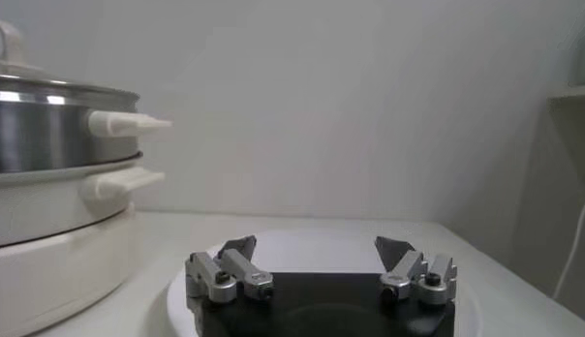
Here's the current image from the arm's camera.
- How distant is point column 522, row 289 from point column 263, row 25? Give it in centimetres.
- 59.8 centimeters
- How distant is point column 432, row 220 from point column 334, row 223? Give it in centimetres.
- 22.1 centimeters
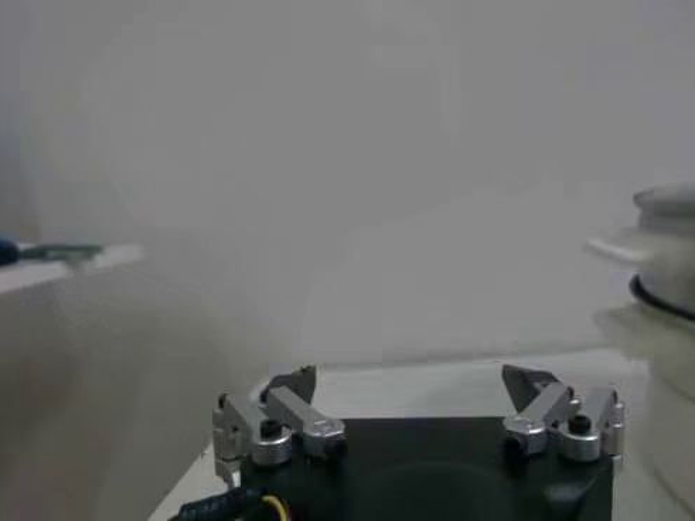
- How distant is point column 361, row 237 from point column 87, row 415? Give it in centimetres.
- 52.5 centimeters
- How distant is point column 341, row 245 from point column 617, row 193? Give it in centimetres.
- 37.4 centimeters
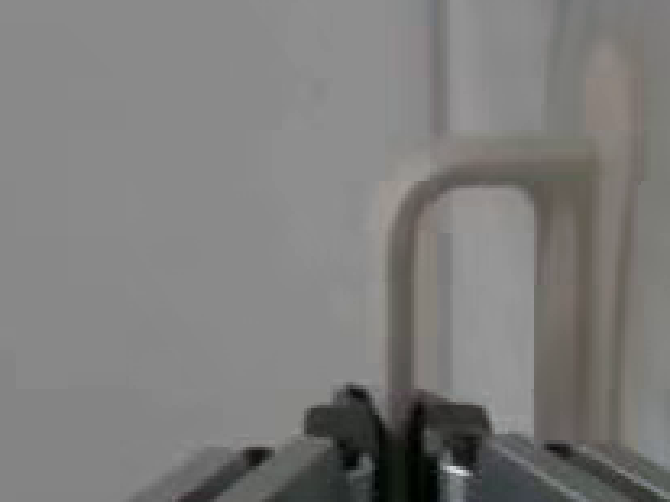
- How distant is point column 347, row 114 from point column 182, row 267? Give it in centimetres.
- 12.6 centimeters
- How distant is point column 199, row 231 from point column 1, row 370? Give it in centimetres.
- 14.0 centimeters
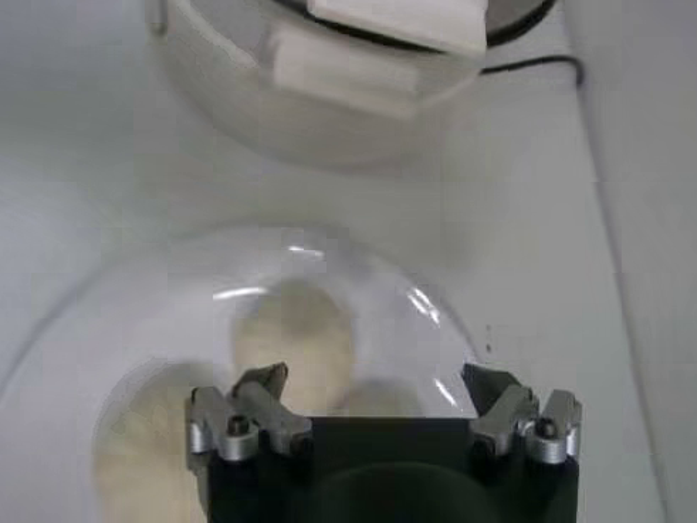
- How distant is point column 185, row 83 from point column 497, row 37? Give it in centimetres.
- 23.6 centimeters
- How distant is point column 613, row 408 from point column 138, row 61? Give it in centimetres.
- 47.5 centimeters
